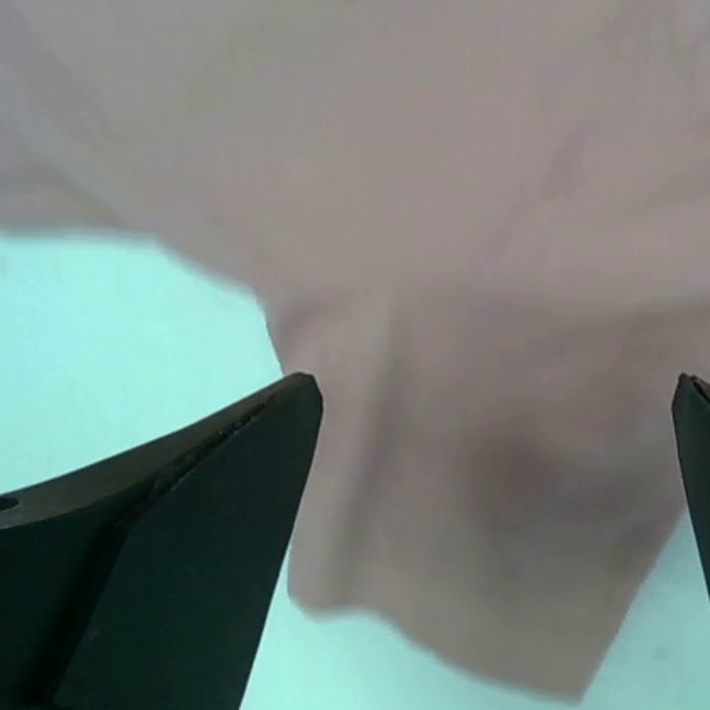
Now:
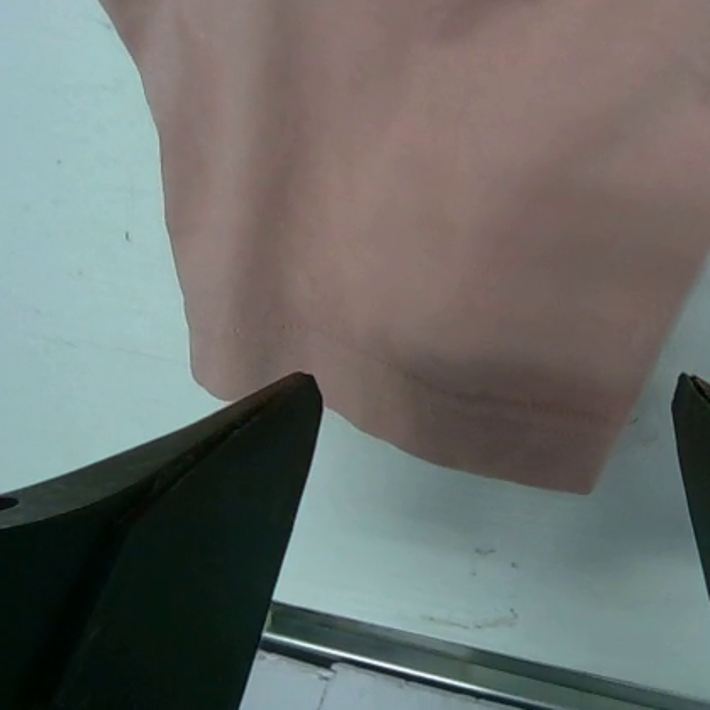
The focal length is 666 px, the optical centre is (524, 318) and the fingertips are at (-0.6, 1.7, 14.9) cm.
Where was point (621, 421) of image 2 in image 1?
[612, 634]
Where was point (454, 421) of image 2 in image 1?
[480, 637]
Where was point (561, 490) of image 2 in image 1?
[559, 700]
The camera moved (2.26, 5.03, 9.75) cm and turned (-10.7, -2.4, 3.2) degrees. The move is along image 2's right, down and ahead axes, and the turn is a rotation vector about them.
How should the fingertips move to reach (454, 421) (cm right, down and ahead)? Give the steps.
In image 1: (480, 637)
Lens distortion: small
With the camera's turn undone = (480, 637) rotated by (10.7, 2.4, -3.2) degrees = (523, 496)
Disparity in y = 496 − 421 = 75 px
Pixels from centre = 496 − 318 = 178 px
Depth = (focal length × move down − pixels from centre × move ahead) / disparity = (666 × 5.03 − 178 × 9.75) / 75 = (3349.98 − 1735.5) / 75 = 1614.48 / 75 = 21.5 cm
Right of the camera = (x − centre x) × depth / focal length = (454 − 524) × 21.5 / 666 = -2.3 cm
Down from the camera = (y − centre y) × depth / focal length = (421 − 318) × 21.5 / 666 = 3.3 cm
Offset = (right, down, depth) − fingertips = (-2.3, 3.3, 21.5) − (-0.6, 1.7, 14.9) = (-1.7, 1.6, 6.6) cm
If I closed now, would that point be between the fingertips? no
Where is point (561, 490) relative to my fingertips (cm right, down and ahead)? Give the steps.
In image 1: (559, 700)
Lens distortion: too large to triangulate
Depth by eye ≈ 21.5 cm
Right of the camera = (x − centre x) × depth / focal length = (561 − 524) × 21.5 / 666 = 1.2 cm
Down from the camera = (y − centre y) × depth / focal length = (490 − 318) × 21.5 / 666 = 5.6 cm
Offset = (right, down, depth) − fingertips = (1.2, 5.6, 21.5) − (-0.6, 1.7, 14.9) = (1.8, 3.9, 6.6) cm
If I closed now, would that point be between the fingertips? no
